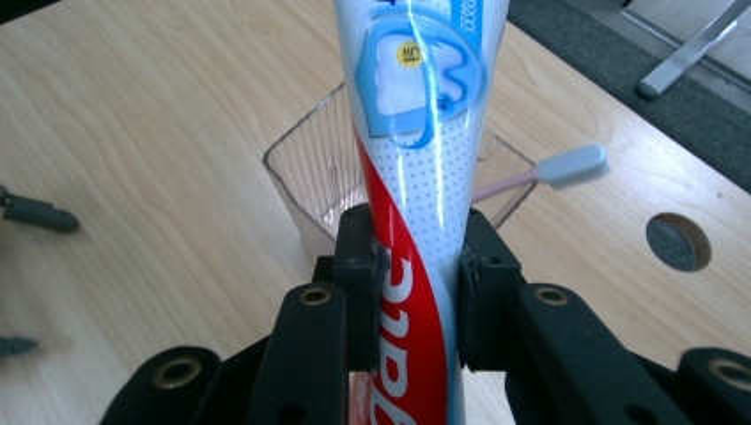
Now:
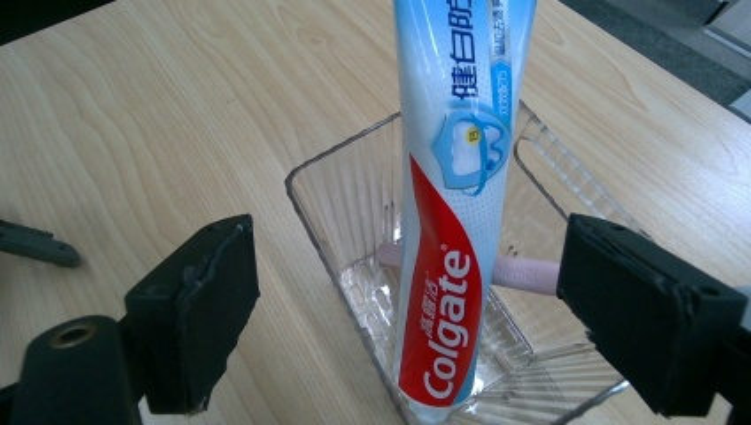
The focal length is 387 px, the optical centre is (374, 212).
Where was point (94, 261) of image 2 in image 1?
[89, 226]
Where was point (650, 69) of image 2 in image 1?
[542, 53]
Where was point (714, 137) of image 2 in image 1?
[585, 105]
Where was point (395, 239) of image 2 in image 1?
[341, 194]
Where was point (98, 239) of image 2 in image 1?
[89, 209]
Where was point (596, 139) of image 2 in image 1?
[498, 109]
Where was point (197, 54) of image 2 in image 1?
[160, 45]
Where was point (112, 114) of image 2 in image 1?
[87, 101]
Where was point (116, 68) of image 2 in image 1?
[84, 59]
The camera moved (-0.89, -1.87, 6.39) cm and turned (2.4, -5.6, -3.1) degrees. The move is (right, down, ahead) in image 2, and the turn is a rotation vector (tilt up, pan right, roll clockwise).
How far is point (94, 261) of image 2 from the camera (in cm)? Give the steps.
Same point in image 1: (89, 226)
Lens distortion: small
Without the rotation = (89, 226) rotated by (-2.4, 5.6, 3.1) degrees = (142, 227)
Shift in x = 142 - 94 = 48 px
Pixels from centre = 142 - 374 = -232 px
Depth = (focal length * move right - pixels from centre * move ahead) / shift = (387 * (-0.89) - (-232) * 6.39) / 48 = (-344.43 - (-1482.48)) / 48 = 1138.05 / 48 = 23.7 cm
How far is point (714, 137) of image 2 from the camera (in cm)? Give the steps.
Same point in image 1: (585, 105)
Lens distortion: small
Without the rotation = (585, 105) rotated by (-2.4, 5.6, 3.1) degrees = (640, 129)
Shift in x = 640 - 714 = -74 px
Pixels from centre = 640 - 374 = 266 px
Depth = (focal length * move right - pixels from centre * move ahead) / shift = (387 * (-0.89) - 266 * 6.39) / (-74) = (-344.43 - 1699.74) / (-74) = -2044.17 / (-74) = 27.6 cm
